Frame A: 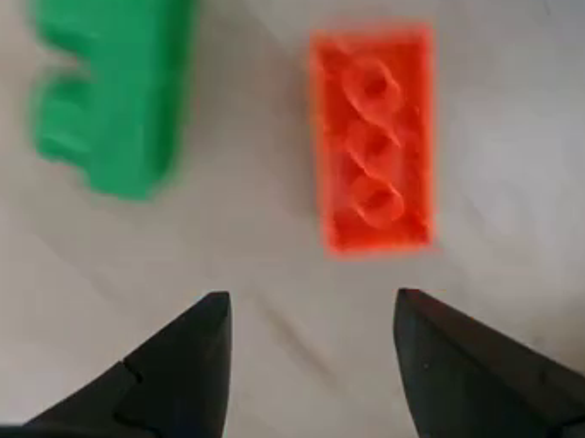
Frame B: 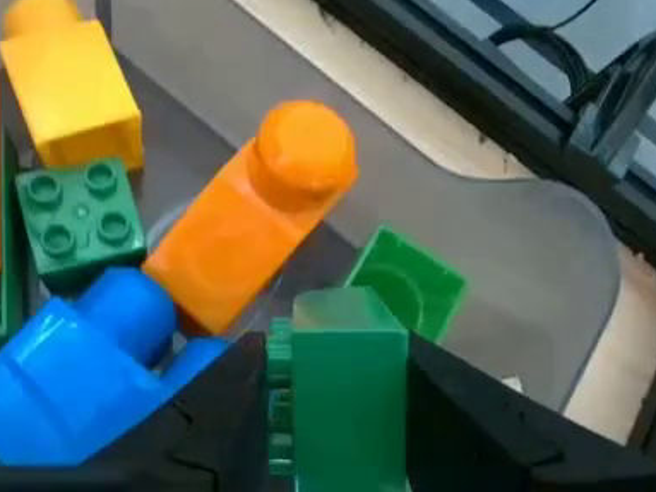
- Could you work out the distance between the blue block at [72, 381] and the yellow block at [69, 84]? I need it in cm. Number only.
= 8.5
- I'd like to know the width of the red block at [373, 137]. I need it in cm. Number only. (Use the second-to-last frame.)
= 3.4
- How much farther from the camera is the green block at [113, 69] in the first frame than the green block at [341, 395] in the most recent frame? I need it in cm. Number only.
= 4.9
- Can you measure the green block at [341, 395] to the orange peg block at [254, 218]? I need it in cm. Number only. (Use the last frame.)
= 7.5
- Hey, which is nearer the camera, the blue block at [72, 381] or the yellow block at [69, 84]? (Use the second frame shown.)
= blue block
